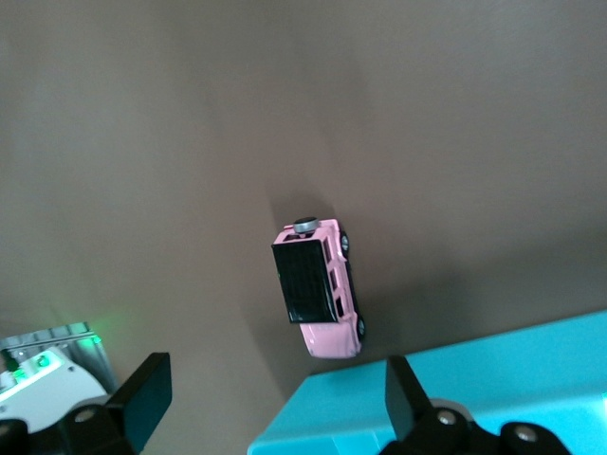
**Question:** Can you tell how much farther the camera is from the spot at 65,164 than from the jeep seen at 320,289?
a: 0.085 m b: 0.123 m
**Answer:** b: 0.123 m

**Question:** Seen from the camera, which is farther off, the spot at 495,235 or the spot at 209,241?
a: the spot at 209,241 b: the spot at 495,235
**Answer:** a: the spot at 209,241

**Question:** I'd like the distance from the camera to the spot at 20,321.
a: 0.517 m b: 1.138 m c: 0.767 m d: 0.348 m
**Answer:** a: 0.517 m

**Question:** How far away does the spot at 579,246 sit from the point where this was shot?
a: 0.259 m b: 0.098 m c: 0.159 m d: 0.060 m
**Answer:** a: 0.259 m

